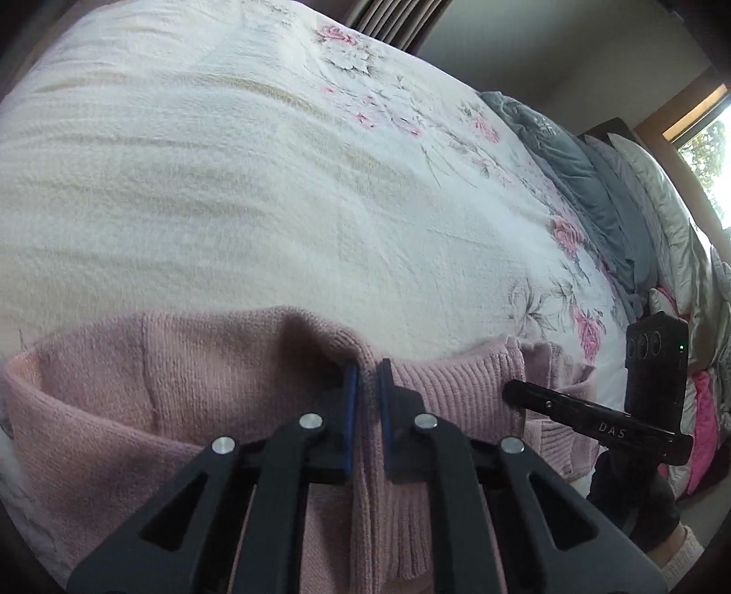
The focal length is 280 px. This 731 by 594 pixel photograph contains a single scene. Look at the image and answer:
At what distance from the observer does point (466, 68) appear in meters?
1.044

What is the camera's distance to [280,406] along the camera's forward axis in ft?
0.373

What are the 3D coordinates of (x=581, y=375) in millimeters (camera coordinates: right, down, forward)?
(277, 97, 274)

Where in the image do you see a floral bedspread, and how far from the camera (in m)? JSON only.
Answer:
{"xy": [273, 182], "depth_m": 0.163}

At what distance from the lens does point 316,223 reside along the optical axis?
17.5 cm

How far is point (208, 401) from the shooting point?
9.6cm

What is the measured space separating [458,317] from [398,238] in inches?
3.22

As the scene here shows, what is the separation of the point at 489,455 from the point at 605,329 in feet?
1.550

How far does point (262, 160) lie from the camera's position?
163 mm

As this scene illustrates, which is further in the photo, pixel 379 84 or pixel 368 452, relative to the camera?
pixel 379 84

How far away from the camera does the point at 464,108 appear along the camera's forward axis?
519 mm

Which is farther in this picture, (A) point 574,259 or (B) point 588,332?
(A) point 574,259

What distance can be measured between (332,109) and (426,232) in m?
0.175

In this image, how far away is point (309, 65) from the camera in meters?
0.298

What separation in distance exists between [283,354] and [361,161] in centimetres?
18.6

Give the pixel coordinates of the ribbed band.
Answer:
(457, 389)

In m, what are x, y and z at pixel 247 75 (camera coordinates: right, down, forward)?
(-0.123, -0.230, 0.198)

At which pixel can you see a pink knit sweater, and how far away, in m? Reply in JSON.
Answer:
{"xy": [182, 392], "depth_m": 0.090}

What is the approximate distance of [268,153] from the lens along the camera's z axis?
169 millimetres

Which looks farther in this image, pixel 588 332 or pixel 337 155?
pixel 588 332
